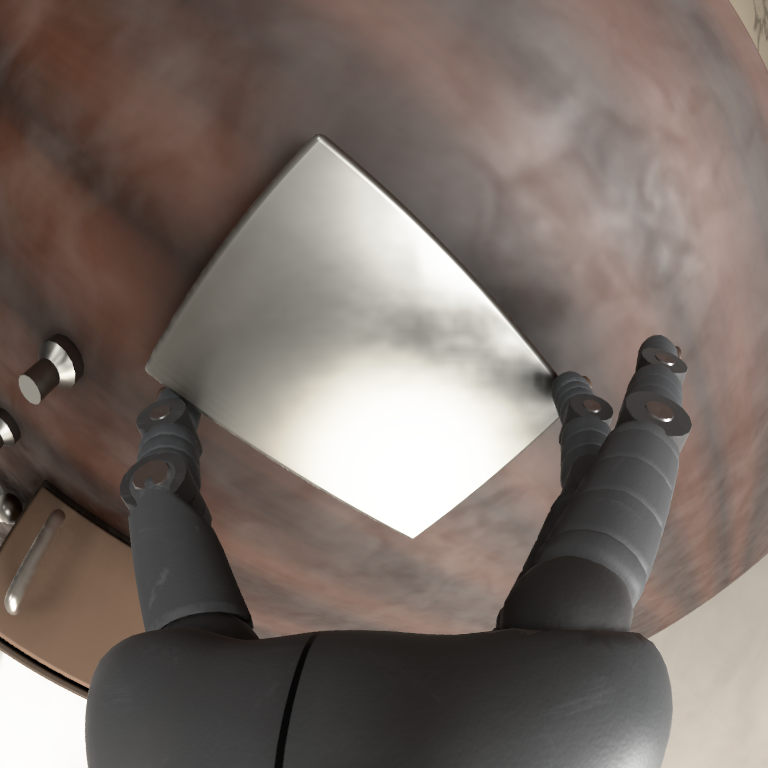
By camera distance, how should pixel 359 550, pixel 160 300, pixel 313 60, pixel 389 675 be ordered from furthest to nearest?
pixel 359 550 → pixel 160 300 → pixel 313 60 → pixel 389 675

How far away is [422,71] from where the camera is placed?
0.091 m

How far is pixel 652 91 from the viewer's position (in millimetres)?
86

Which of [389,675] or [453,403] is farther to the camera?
[453,403]

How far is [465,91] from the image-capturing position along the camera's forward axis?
0.094m

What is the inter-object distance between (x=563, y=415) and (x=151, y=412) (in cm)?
14.2

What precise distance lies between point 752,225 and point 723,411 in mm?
124

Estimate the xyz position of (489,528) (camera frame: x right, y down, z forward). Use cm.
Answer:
(6.5, 8.9, 21.1)

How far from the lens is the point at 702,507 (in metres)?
0.234

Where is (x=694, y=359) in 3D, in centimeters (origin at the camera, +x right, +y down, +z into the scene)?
(16.9, -1.3, 15.2)

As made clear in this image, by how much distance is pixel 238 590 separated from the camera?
67mm

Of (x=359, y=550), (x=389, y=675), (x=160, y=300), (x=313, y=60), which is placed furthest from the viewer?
(x=359, y=550)

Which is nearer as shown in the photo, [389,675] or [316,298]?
[389,675]

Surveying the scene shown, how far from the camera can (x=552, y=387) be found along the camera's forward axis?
0.133 m

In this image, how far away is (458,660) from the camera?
29 millimetres

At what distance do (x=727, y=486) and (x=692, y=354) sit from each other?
194mm

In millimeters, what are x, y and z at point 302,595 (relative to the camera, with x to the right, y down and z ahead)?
(-64, 166, 253)

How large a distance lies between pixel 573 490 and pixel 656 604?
1.765ft

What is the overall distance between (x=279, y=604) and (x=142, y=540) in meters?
0.251

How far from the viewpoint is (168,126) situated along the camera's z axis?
0.308 feet

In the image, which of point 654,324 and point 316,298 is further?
point 654,324

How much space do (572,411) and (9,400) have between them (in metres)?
0.304

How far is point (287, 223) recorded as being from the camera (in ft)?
0.324
